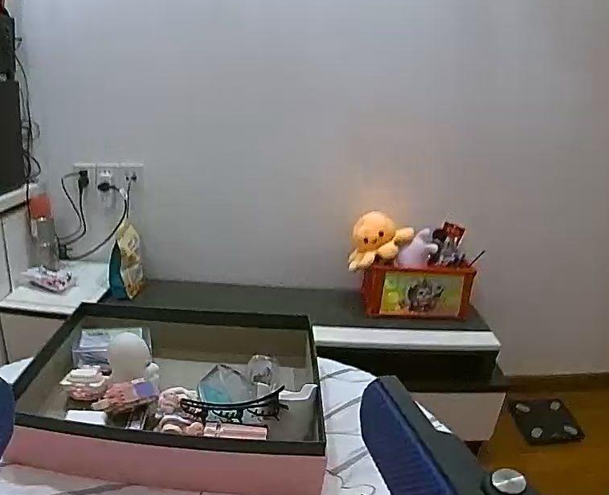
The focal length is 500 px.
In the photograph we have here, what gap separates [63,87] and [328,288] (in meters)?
1.094

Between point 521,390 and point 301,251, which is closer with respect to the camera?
point 301,251

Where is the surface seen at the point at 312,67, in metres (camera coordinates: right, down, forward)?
(0.041, -0.541, 1.445)

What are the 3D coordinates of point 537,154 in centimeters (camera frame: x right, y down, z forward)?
(81.2, -30.5, 154.2)

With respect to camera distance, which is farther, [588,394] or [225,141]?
[588,394]

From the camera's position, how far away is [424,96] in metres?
1.482

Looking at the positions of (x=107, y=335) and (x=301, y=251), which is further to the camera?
(x=301, y=251)

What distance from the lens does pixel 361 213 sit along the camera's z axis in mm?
1571

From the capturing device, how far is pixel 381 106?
148.5 cm

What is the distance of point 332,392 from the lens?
1.683 ft

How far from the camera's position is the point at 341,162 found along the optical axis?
1526 millimetres

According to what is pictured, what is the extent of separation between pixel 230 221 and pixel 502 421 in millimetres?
1178

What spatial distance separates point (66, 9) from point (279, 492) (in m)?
1.575

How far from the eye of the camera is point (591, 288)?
1.684 meters

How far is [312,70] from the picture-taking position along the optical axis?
4.748 ft

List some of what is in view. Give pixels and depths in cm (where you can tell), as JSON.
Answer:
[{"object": "tray", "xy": [161, 460], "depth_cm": 34.7}, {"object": "clear cup", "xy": [225, 385]}]

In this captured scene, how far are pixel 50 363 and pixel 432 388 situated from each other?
1.071 meters

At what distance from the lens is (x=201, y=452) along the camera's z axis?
34.6 centimetres
